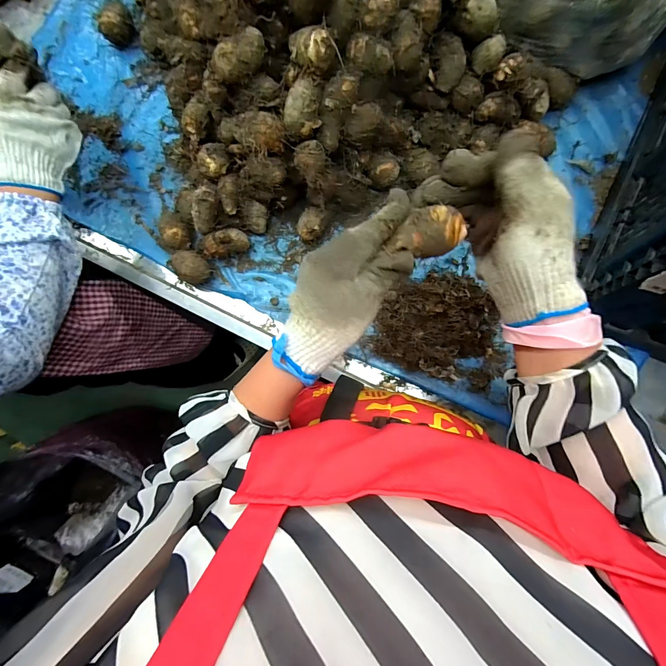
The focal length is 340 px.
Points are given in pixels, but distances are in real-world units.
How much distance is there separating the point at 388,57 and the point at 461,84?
11.5 centimetres

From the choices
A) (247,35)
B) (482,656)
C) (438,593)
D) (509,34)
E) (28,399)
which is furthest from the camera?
(28,399)

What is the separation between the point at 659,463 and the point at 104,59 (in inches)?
34.97

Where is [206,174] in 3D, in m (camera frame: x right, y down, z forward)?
(-0.175, -0.219, 0.472)

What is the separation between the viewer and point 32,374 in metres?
0.400

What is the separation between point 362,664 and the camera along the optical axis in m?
0.140

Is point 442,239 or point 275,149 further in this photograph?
point 275,149

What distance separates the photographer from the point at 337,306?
0.863 feet

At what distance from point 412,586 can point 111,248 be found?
1.969 ft

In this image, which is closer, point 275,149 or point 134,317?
point 275,149

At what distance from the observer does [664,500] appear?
9.21 inches

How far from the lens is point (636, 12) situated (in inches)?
15.35

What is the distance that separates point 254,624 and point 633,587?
17.5cm

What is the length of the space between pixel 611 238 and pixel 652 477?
0.316 meters

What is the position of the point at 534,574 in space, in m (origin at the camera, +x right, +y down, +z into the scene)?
(0.099, 0.118, 0.167)

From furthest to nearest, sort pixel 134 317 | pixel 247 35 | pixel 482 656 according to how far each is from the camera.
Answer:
pixel 134 317
pixel 247 35
pixel 482 656

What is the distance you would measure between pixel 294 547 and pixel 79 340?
1.637 feet

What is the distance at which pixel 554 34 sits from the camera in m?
0.411

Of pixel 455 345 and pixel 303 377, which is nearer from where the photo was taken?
pixel 303 377

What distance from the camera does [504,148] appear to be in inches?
9.57

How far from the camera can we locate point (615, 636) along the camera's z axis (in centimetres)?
14.3

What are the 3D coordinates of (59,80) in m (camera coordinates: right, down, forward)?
(-0.455, -0.420, 0.565)

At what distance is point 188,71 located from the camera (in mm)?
476
